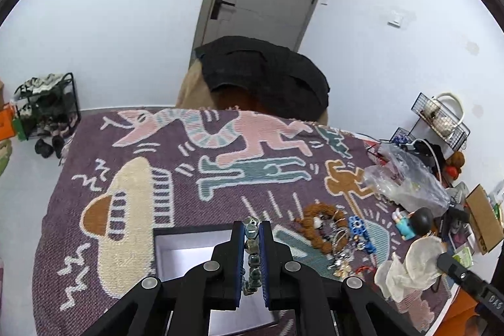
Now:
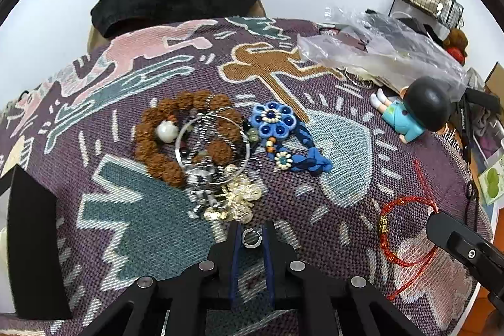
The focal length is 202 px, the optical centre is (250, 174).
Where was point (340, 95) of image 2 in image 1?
[378, 211]
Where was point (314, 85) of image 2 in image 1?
[367, 202]
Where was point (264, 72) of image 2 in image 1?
[345, 190]
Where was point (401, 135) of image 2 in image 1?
[403, 236]
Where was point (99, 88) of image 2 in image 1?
[241, 160]
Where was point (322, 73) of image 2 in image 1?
[370, 194]
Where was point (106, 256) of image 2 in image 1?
hidden
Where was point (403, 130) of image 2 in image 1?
[405, 234]
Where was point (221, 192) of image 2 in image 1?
[342, 257]
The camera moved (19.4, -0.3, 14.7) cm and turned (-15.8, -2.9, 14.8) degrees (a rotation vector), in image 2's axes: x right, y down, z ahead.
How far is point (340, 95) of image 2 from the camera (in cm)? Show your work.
Match in image 1: (378, 211)
Lens distortion: too large to triangulate
Depth by eye ≈ 21.7 cm
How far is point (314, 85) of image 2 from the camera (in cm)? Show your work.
Match in image 1: (367, 202)
Lens distortion: too large to triangulate
Depth by eye ≈ 22.2 cm
